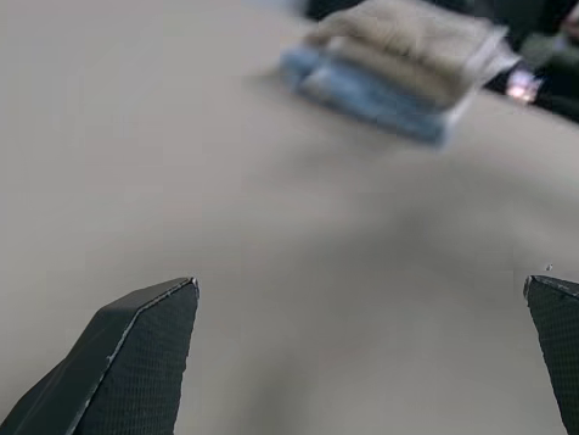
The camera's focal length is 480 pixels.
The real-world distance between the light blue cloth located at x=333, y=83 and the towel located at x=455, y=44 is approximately 4.2 inches.
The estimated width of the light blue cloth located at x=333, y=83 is 1.5 inches.
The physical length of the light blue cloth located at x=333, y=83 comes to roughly 6.4 inches.
